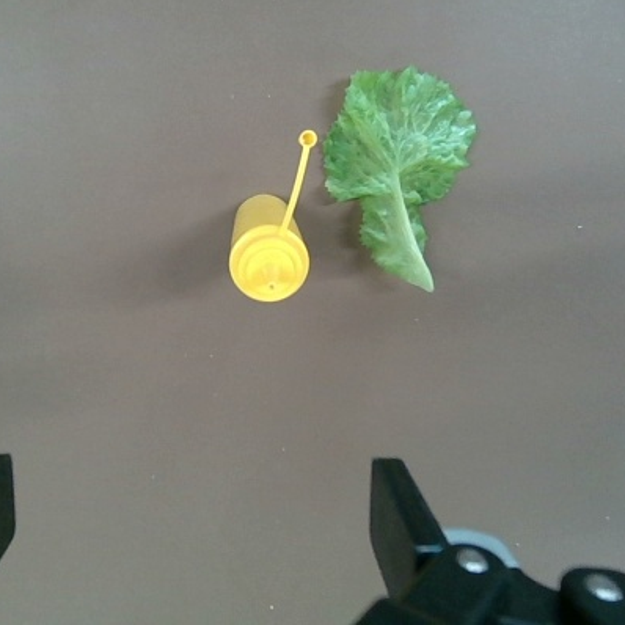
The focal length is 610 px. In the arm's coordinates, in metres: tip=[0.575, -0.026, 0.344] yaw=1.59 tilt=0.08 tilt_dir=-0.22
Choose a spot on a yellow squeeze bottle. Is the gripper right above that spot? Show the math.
Yellow squeeze bottle: at (270, 263)
Going straight down, the gripper lands at: (228, 243)
Gap right in the image ≈ 0.027 m
Gap up in the image ≈ 0.015 m, after correcting for the viewing angle (in raw pixels, the point is below the landing spot)
Image right, in the arm's axes = (cos(yaw), sin(yaw)) = (cos(1.59), sin(1.59)) = (-0.019, 1.000)
Image up, in the arm's axes = (-sin(yaw), cos(yaw)) = (-1.000, -0.019)
Move = gap right × image right + gap up × image up = 0.027 × (-0.019, 1.000) + 0.015 × (-1.000, -0.019) = (-0.016, 0.027) m
Target = tip + move = (0.575, -0.026) + (-0.016, 0.027) = (0.559, 0.001) m
Distance to move = √((-0.016)² + 0.027²) = 0.031 m
Lined up (within 0.02 m)? 0.031 ≥ 0.02, so no
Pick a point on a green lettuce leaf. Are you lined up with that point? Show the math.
Green lettuce leaf: at (399, 138)
Going straight down, the gripper lands at: (228, 243)
Gap right in the image ≈ 0.132 m
Gap up in the image ≈ 0.084 m
Image right, in the arm's axes = (cos(yaw), sin(yaw)) = (cos(1.59), sin(1.59)) = (-0.019, 1.000)
Image up, in the arm's axes = (-sin(yaw), cos(yaw)) = (-1.000, -0.019)
Move = gap right × image right + gap up × image up = 0.132 × (-0.019, 1.000) + 0.084 × (-1.000, -0.019) = (-0.087, 0.130) m
Target = tip + move = (0.575, -0.026) + (-0.087, 0.130) = (0.488, 0.104) m
Distance to move = √((-0.087)² + 0.130²) = 0.156 m
Lined up (within 0.02 m)? 0.156 ≥ 0.02, so no
